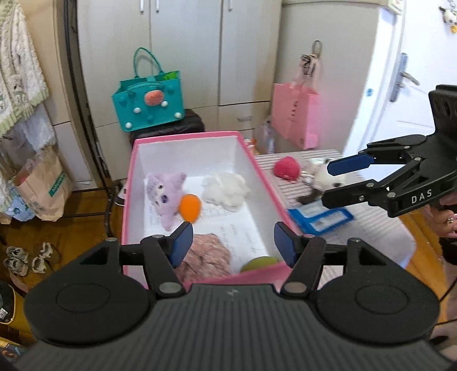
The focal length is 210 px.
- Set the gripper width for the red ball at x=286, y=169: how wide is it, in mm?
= 62
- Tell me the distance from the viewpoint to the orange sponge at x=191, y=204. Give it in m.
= 0.365
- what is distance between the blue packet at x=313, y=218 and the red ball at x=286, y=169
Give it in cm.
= 13.8
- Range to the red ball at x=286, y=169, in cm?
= 47.5
